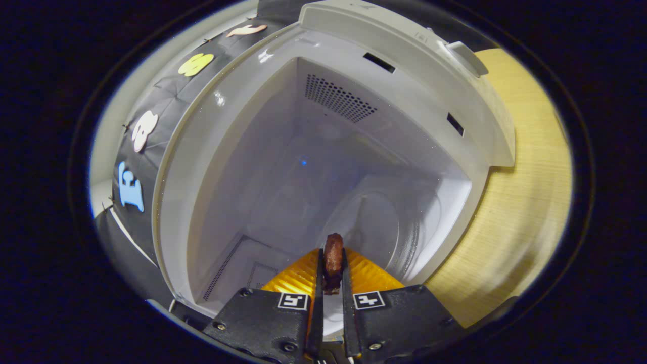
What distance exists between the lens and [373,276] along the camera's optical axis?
0.290 feet

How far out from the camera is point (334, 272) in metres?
0.10

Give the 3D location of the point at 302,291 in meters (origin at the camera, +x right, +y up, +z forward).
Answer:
(-0.013, -0.068, 0.073)

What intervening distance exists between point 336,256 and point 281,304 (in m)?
0.07

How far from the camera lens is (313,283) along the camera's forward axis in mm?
82

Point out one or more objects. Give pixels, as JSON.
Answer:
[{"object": "glass turntable", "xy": [379, 227]}]

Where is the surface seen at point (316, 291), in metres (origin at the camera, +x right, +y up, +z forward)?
(-0.005, -0.067, 0.072)

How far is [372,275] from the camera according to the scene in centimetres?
8.9

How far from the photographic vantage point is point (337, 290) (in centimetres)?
9.8

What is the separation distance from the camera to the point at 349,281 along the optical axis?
0.269 ft

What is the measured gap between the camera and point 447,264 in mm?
127

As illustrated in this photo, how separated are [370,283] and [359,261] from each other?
0.111 feet

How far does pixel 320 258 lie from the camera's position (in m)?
0.12
